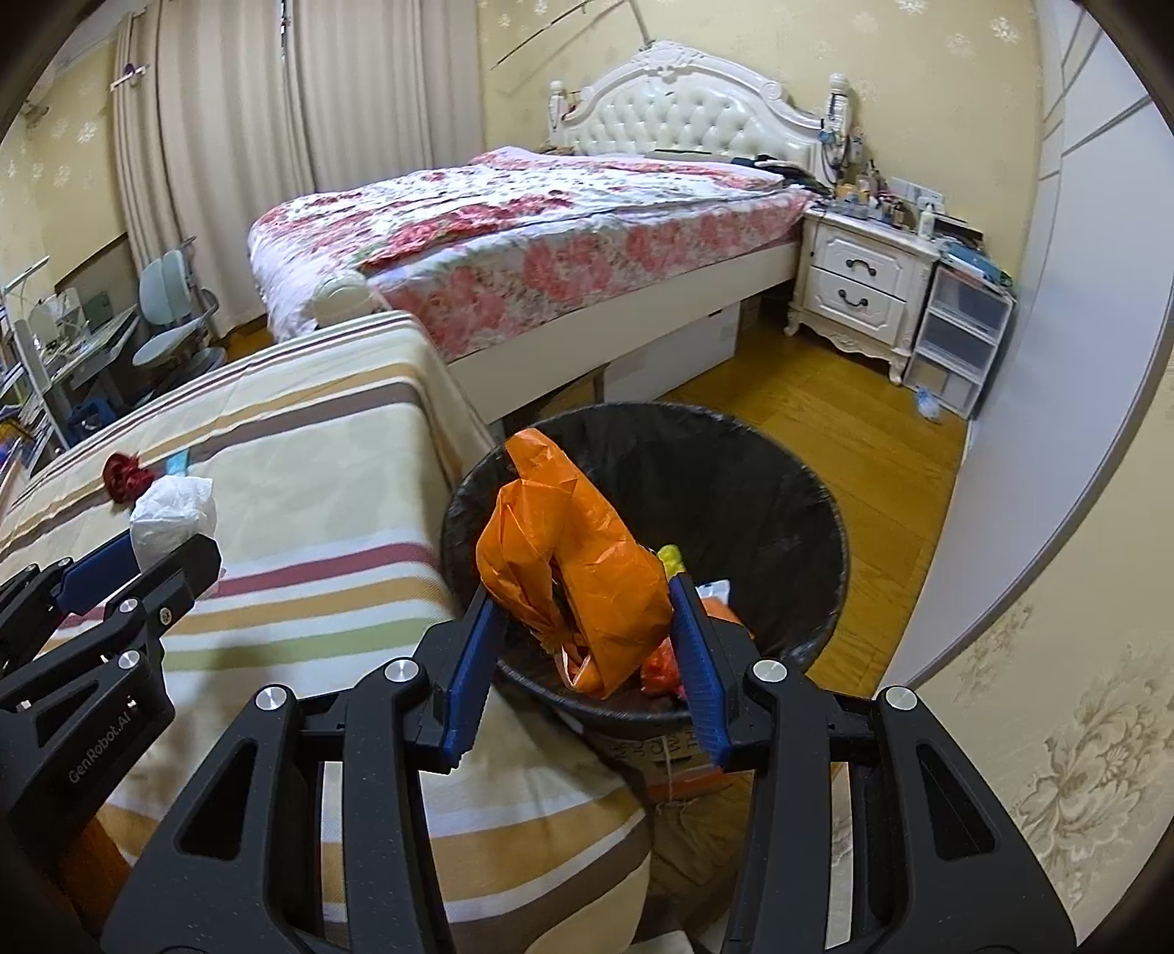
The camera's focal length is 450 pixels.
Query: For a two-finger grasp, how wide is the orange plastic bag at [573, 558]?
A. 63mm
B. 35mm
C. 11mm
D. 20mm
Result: B. 35mm
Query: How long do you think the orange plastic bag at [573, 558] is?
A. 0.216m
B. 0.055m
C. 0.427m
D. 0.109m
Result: B. 0.055m
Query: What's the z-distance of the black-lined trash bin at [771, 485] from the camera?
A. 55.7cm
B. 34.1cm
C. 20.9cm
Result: B. 34.1cm
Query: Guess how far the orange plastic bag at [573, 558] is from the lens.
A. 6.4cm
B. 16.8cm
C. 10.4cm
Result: C. 10.4cm
